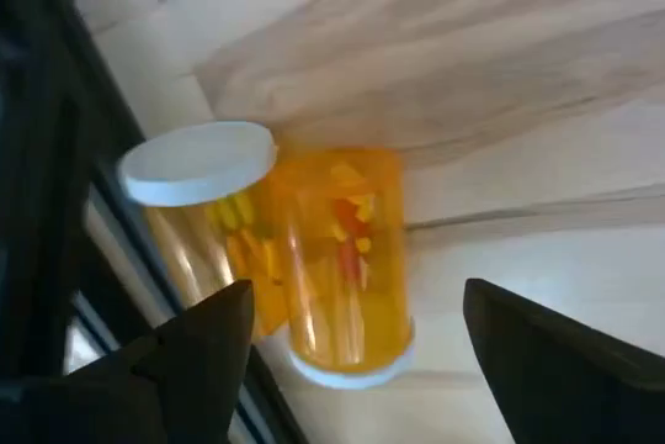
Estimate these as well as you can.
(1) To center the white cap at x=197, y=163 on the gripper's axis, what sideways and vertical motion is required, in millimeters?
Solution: Left 50 mm, then up 32 mm.
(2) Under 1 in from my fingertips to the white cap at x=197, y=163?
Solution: no
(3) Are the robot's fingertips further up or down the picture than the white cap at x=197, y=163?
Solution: Down.
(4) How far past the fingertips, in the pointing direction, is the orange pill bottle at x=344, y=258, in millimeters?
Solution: Approximately 24 mm.
